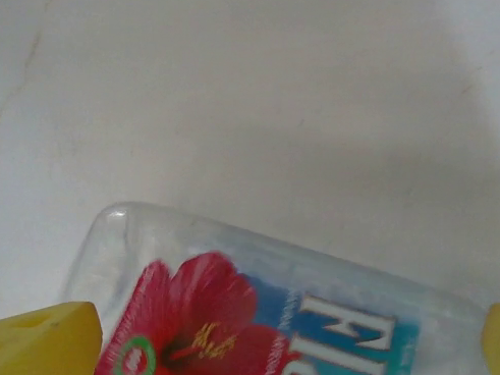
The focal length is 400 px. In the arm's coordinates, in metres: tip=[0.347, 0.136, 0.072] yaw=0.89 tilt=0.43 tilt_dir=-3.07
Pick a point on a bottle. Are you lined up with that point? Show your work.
Bottle: at (234, 327)
Going straight down, the gripper lands at: (338, 249)
Gap right in the picture ≈ -0.018 m
Gap up in the picture ≈ -0.007 m
Picture right, in the arm's axes = (cos(yaw), sin(yaw)) = (cos(0.89), sin(0.89)) = (0.629, 0.777)
Picture up, in the arm's axes = (-sin(yaw), cos(yaw)) = (-0.777, 0.629)
Move = gap right × picture right + gap up × picture up = -0.018 × (0.629, 0.777) + (-0.007) × (-0.777, 0.629) = (-0.006, -0.018) m
New position = tip + move = (0.347, 0.136) + (-0.006, -0.018) = (0.341, 0.118) m
Distance to move = √((-0.006)² + (-0.018)²) = 0.019 m
Lined up (within 0.02 m)? 0.019 < 0.02, so yes
